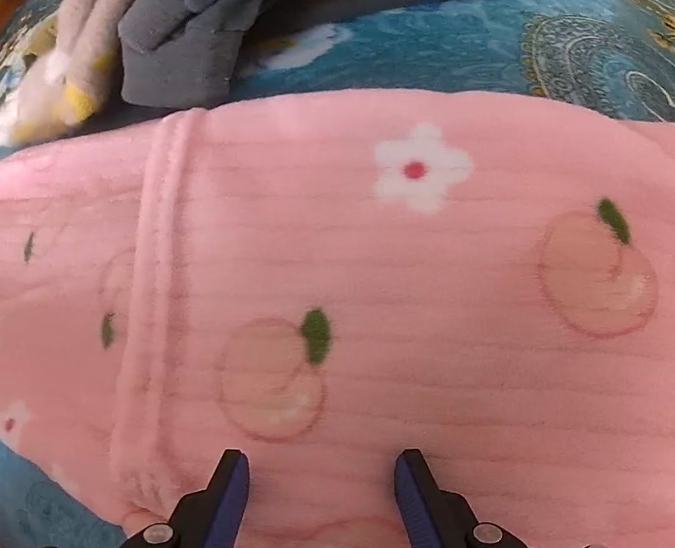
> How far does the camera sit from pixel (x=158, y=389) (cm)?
~13.6 cm
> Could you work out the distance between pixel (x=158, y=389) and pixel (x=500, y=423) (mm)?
~123 mm
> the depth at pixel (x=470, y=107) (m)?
~0.129 m
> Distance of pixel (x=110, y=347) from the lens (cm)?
~15.4 cm
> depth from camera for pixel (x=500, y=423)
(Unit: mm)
~104 mm
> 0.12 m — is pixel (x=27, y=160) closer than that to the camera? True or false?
false
